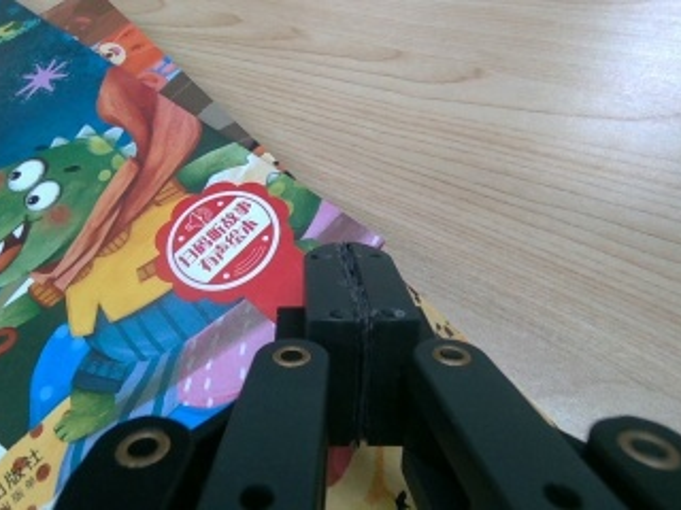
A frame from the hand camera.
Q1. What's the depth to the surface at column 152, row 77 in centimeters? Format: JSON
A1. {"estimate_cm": 17.2}

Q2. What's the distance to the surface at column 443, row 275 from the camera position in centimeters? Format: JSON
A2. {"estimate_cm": 14.0}

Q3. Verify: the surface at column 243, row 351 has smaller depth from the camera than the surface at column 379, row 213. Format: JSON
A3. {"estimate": true}

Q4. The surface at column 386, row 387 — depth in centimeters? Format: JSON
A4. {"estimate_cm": 7.8}

